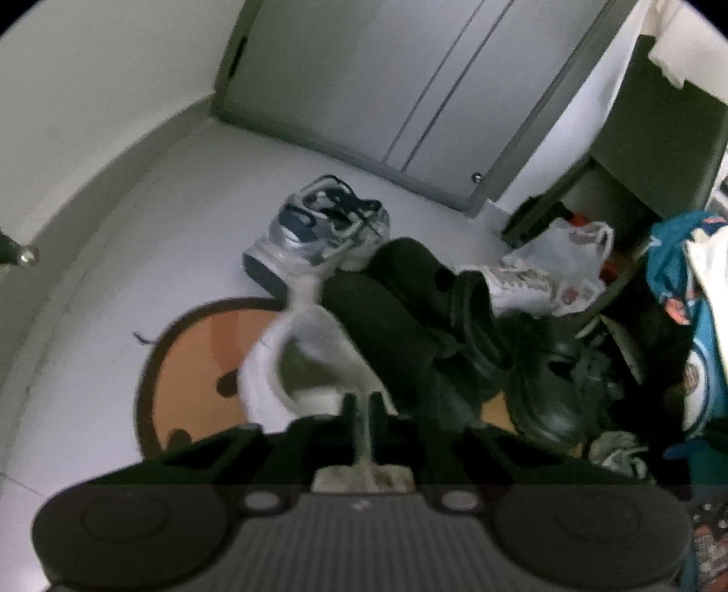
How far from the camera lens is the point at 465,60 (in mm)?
551

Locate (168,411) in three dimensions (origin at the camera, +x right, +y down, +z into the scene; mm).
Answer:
(-160, 75, 238)

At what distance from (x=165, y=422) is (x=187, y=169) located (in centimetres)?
42.5

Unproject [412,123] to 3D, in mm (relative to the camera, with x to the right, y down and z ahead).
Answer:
(118, -456, 675)

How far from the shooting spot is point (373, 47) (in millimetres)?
535

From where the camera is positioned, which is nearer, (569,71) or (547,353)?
(547,353)

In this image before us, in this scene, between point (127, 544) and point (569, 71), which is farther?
point (569, 71)

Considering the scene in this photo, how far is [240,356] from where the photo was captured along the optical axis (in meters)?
0.304

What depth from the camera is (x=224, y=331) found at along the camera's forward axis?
1.031 feet

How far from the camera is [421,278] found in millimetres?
412

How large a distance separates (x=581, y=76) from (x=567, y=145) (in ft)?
0.675

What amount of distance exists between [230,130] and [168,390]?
0.616 m

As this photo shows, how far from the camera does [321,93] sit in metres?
0.613

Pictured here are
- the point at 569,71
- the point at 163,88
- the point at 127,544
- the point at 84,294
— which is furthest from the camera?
the point at 569,71

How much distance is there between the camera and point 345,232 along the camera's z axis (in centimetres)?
34.9

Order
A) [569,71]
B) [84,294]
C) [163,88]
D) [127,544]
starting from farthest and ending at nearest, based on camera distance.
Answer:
[569,71]
[163,88]
[84,294]
[127,544]

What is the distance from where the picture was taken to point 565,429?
14.30 inches

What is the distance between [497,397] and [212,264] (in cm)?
40.5

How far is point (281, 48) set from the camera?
0.522m

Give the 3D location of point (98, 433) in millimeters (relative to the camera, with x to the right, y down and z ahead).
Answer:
(-210, 90, 196)

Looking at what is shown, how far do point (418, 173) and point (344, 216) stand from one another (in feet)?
1.708

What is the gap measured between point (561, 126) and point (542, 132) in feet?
0.210

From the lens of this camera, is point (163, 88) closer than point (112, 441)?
No
